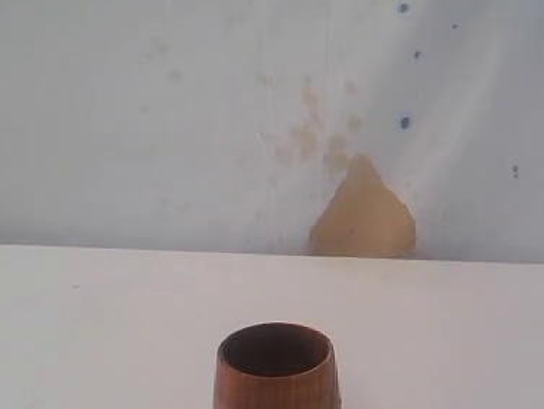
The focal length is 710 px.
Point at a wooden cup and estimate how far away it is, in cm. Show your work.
Location: (279, 403)
Endpoints: (214, 403), (341, 403)
Size in the image = 341 - 214 = 127 px
Real size ≈ 7.1 cm
Distance from the camera = focal length * real size / size in the image = 710 * 7.1 / 127 = 39.7 cm
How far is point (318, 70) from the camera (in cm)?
64.4
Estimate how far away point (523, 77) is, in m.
0.641
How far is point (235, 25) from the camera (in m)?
0.628
